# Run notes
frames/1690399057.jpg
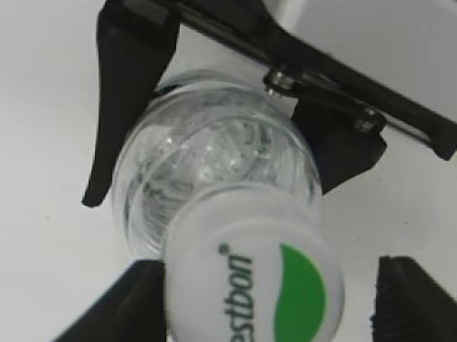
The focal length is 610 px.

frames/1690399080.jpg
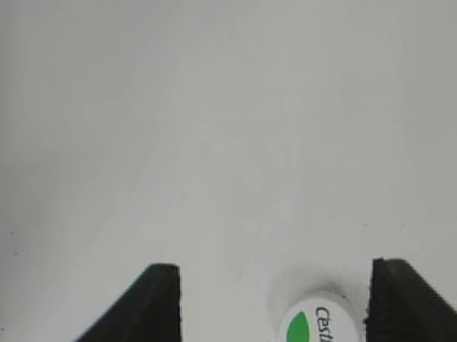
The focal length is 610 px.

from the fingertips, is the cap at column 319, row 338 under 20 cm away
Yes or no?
Yes

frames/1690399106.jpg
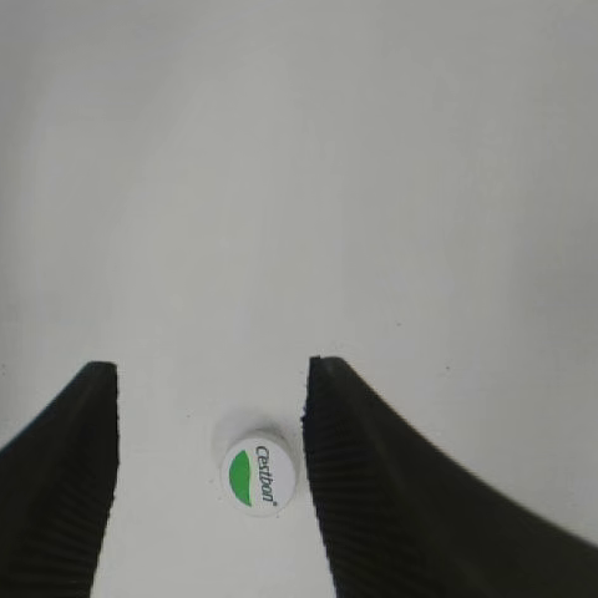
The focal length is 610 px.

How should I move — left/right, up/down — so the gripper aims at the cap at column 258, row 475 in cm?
Right 2 cm / down 10 cm

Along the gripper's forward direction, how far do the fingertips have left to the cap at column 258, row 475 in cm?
9 cm

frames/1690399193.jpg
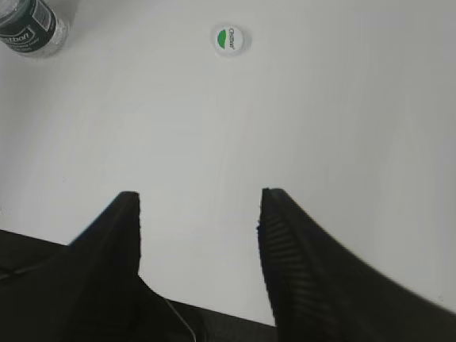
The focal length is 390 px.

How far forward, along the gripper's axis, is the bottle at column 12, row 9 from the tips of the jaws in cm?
26 cm

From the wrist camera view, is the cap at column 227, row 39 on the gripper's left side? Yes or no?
No

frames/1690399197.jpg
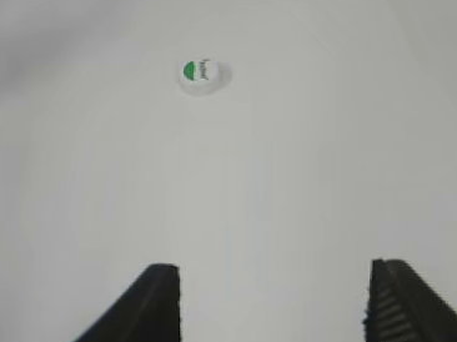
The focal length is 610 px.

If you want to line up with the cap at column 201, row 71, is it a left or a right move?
Left

